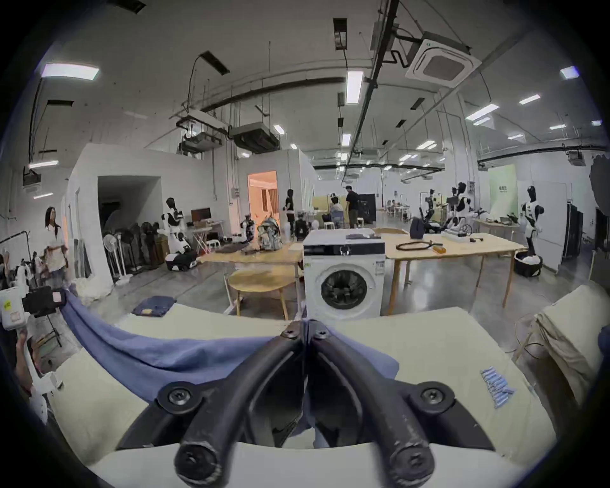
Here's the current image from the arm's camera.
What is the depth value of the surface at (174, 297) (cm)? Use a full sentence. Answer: Relative to the camera, the surface at (174, 297) sits at a depth of 214 centimetres.
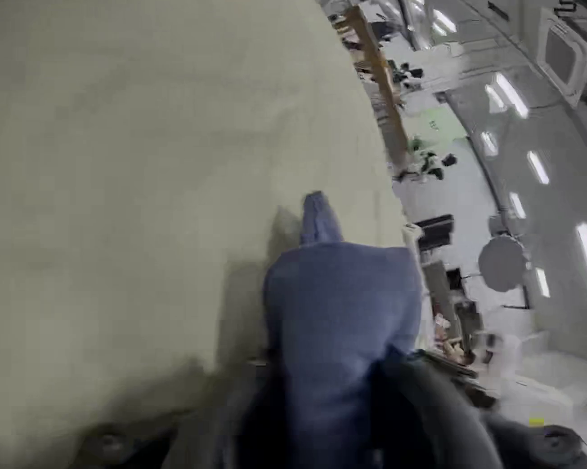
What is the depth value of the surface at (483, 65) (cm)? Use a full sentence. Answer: Relative to the camera, the surface at (483, 65) sits at a depth of 453 centimetres.
